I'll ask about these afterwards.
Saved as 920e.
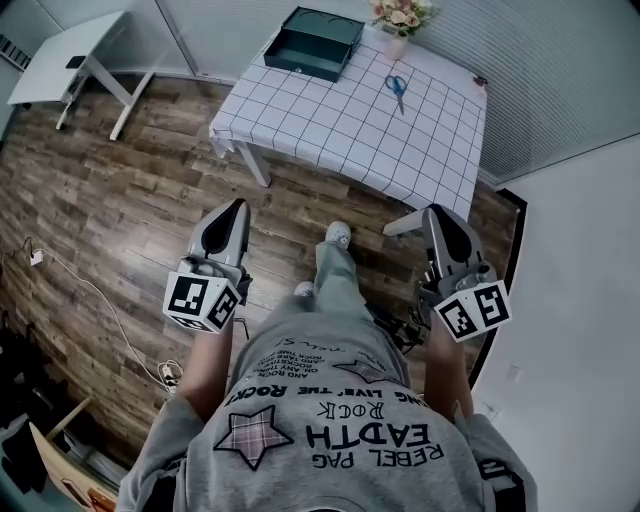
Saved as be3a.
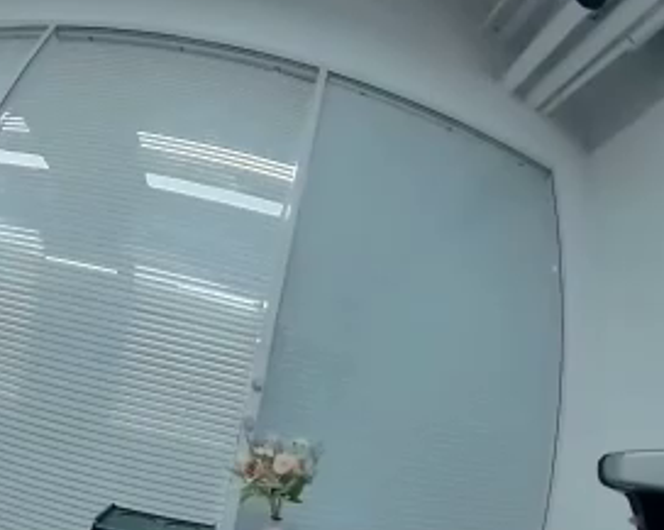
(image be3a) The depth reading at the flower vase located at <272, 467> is 0.61 m.
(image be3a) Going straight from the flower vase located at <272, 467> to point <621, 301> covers 1.62 m.
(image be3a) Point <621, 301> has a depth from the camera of 1.43 m.
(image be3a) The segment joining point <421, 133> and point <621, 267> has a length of 1.06 m.
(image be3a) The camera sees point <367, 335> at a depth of 1.08 m.
